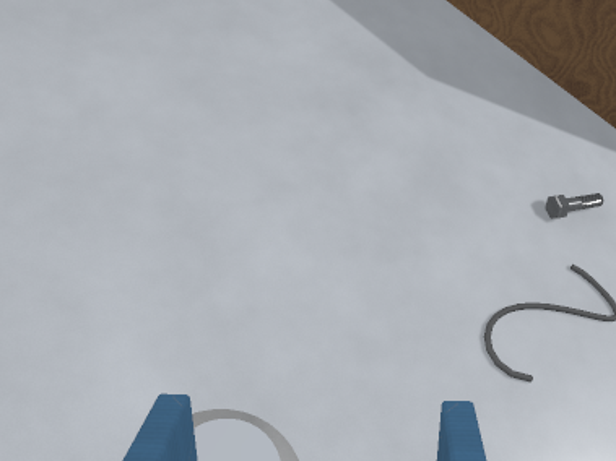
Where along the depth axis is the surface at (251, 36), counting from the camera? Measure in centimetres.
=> Estimated at 43.5 cm.
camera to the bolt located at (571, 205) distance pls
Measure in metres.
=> 0.391 m or so.
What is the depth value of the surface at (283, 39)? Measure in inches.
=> 17.3 in from the camera.
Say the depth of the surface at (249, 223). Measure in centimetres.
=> The surface at (249, 223) sits about 35.0 cm away.
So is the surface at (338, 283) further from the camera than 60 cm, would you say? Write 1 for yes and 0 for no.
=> 0
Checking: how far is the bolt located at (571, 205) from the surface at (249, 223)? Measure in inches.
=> About 8.7 in.
